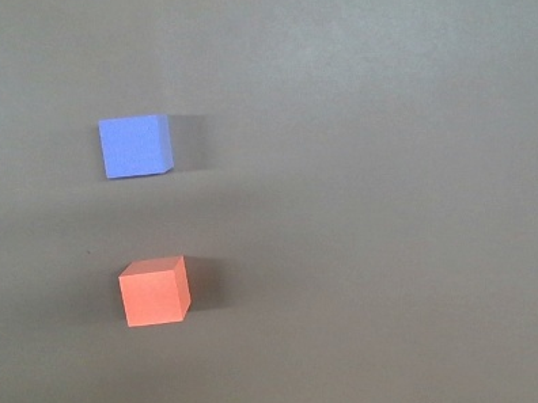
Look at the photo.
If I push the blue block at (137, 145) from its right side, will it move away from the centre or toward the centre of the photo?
away from the centre
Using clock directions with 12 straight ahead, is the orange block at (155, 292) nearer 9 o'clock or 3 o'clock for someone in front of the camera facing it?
3 o'clock
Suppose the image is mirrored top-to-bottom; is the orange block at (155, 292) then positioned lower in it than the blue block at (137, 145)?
no
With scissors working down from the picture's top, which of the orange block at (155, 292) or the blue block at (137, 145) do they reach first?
the blue block
